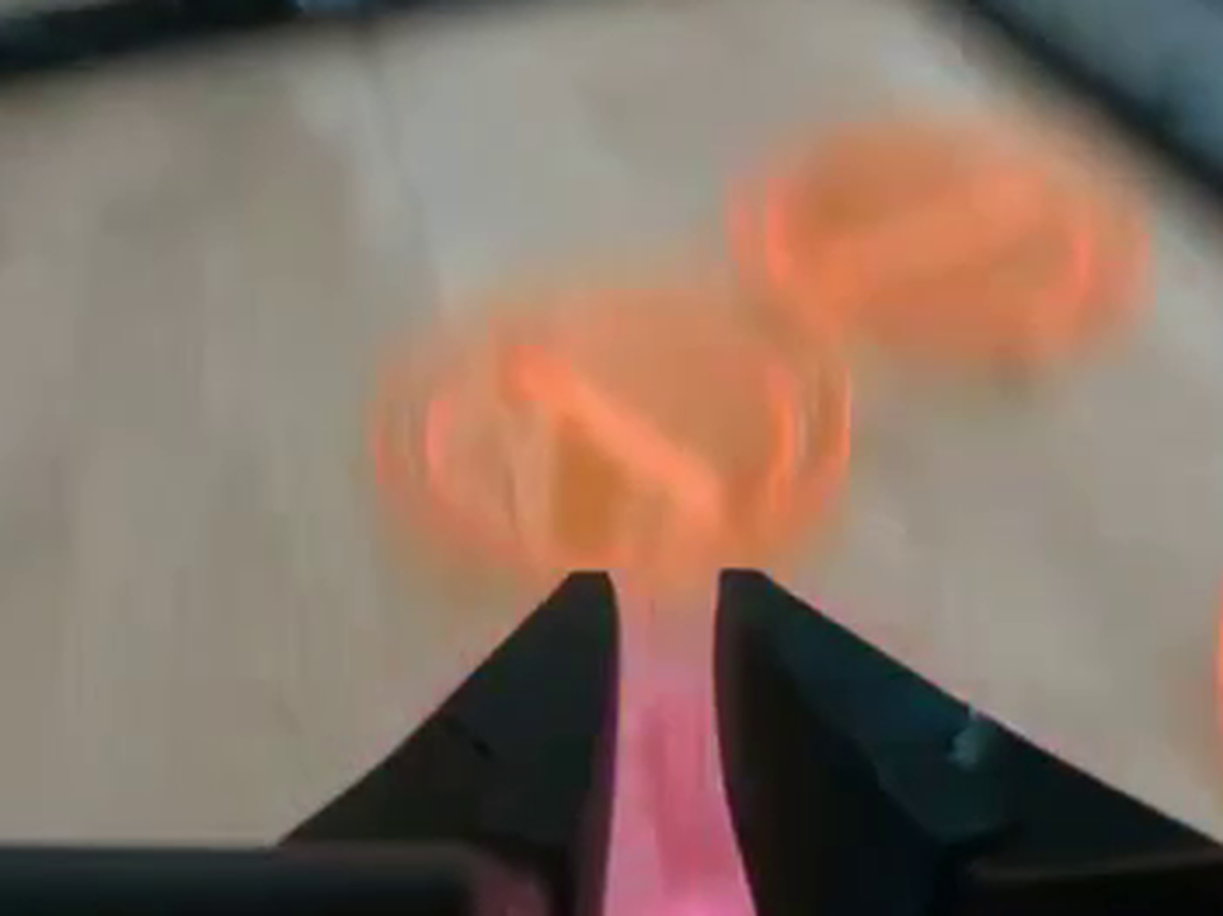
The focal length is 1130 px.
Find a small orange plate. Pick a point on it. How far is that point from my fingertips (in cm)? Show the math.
Where the fingertips would meet: pixel (658, 608), depth ≈ 10.9 cm
Small orange plate: pixel (928, 235), depth ≈ 41.3 cm
Ahead = object depth − fingertip depth = 41.3 − 10.9 = 30.4 cm
Right of the fingertips ≈ 12.9 cm
Down from the fingertips ≈ -8.5 cm
Distance = √(ahead² + right² + down²) = √(30.4² + 12.9² + (-8.5)²) = 34.1 cm
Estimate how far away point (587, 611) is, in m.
0.094
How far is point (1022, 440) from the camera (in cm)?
33.6
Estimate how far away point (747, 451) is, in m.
0.341
